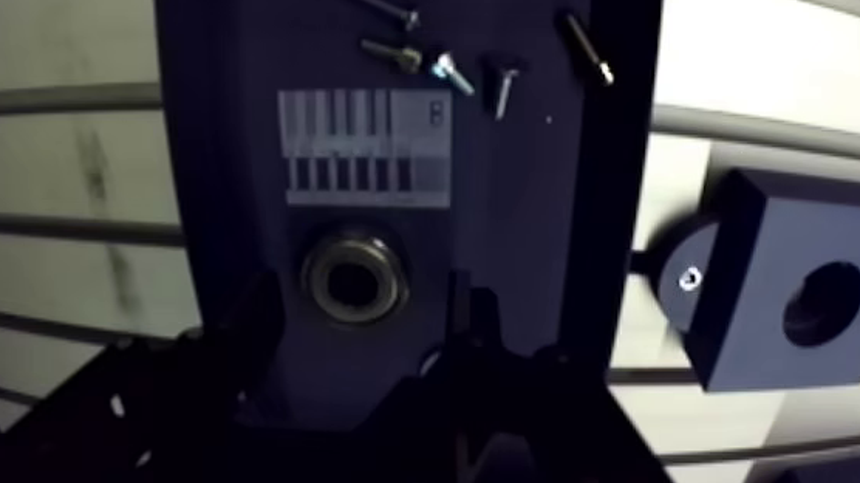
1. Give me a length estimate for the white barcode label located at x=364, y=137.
5.0 centimetres
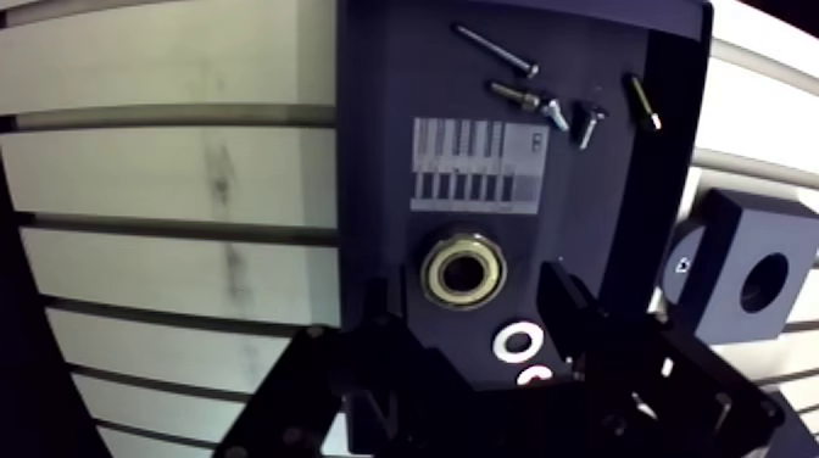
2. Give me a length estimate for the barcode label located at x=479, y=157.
5.0 centimetres
